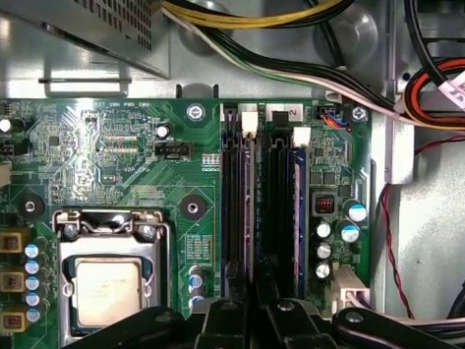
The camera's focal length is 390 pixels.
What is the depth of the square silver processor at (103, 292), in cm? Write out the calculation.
Physical size ≈ 3.1 cm
Edges: (74, 292), (142, 292)
Apparent size = 142 - 74 = 68 px
Depth = focal length · physical size / apparent size = 390 · 3.1 / 68 = 17.8 cm
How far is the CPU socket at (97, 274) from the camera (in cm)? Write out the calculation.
Physical size ≈ 5.1 cm
Edges: (58, 277), (171, 270)
Apparent size = √((171 - 58)² + (277 - 270)²) = 113 px
Depth = focal length · physical size / apparent size = 390 · 5.1 / 113 = 17.6 cm
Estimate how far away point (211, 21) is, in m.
0.154
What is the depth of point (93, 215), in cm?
17.6
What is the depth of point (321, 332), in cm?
9.9
